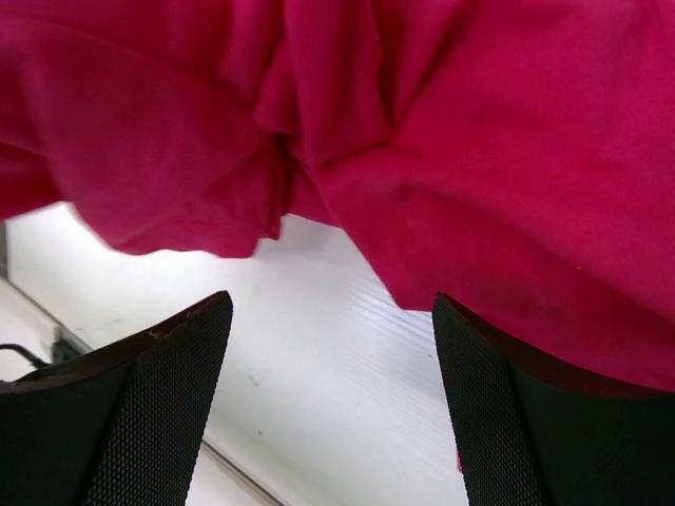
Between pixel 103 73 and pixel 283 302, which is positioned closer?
pixel 103 73

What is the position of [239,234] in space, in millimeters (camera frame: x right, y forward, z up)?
(-51, 197, 7)

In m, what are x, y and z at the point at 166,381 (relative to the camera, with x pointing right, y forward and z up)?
(-0.043, 0.097, -0.031)

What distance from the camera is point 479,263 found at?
6.56 inches

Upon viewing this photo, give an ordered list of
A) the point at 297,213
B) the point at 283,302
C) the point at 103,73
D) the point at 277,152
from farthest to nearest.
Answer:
the point at 283,302, the point at 297,213, the point at 277,152, the point at 103,73

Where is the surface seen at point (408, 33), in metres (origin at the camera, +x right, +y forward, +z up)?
(0.024, 0.158, 0.084)

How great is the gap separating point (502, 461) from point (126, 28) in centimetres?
16.8

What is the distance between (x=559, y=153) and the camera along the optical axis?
15.5 centimetres

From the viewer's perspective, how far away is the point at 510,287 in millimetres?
165

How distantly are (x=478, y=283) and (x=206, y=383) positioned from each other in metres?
0.109

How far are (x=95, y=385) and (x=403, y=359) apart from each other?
17.9 centimetres

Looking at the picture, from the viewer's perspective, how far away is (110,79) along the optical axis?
5.51 inches

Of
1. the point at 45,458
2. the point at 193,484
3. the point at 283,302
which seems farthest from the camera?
the point at 193,484

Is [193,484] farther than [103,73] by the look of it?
Yes

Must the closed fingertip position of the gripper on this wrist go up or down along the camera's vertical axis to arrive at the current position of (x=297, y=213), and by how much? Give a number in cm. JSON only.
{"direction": "up", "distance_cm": 3.8}

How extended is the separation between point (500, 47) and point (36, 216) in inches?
19.08

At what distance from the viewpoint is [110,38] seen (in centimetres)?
13.7

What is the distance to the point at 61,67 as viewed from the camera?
0.426ft

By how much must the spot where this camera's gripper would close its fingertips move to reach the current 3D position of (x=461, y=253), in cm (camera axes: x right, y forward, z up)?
(5.2, 1.9, 1.8)

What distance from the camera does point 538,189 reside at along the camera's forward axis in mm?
154

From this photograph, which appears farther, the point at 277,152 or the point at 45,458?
the point at 277,152

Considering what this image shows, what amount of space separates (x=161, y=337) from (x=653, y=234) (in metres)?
0.162

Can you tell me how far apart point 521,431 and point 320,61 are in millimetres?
137

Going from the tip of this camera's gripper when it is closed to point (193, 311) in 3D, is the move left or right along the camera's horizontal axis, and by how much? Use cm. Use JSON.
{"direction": "left", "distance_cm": 4.0}

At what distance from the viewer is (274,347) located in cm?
28.0

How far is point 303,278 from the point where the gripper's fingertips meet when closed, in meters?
0.111

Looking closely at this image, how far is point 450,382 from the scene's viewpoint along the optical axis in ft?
0.409
